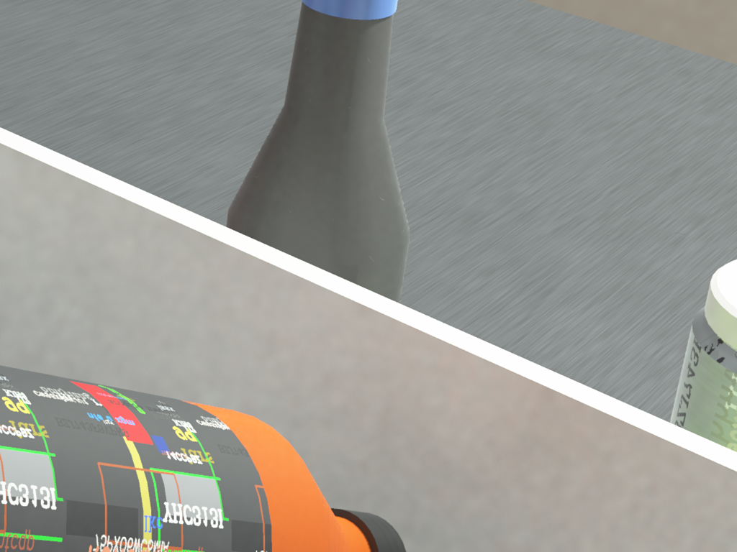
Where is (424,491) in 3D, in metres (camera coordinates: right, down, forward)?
(0.015, 0.059, 0.570)

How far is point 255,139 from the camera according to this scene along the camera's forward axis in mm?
1094

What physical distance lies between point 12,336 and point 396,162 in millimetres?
464

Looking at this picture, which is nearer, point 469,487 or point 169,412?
point 169,412

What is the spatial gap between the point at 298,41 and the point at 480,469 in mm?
164

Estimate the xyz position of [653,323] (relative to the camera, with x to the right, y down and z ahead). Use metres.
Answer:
(0.131, 0.022, 0.961)

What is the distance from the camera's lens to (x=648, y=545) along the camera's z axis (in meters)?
0.532

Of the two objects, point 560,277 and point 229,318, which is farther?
point 560,277

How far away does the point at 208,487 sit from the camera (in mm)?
430

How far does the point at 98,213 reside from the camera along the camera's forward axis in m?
0.612

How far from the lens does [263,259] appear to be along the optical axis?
1.903 ft

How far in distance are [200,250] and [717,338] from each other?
238 millimetres

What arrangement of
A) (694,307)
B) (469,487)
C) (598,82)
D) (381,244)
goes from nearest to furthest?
(469,487) < (381,244) < (694,307) < (598,82)

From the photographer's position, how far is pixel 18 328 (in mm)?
648

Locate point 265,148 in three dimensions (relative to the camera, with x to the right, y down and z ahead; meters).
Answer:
(-0.033, -0.041, 0.666)

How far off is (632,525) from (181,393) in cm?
15.0

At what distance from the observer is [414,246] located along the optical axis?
1.002m

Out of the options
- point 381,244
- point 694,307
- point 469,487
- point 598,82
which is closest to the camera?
point 469,487

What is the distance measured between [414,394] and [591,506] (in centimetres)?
5.8

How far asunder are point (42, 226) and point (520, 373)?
167 mm

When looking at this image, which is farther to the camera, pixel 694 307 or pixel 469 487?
pixel 694 307

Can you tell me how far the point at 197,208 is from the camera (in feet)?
3.307

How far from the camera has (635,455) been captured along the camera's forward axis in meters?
0.526
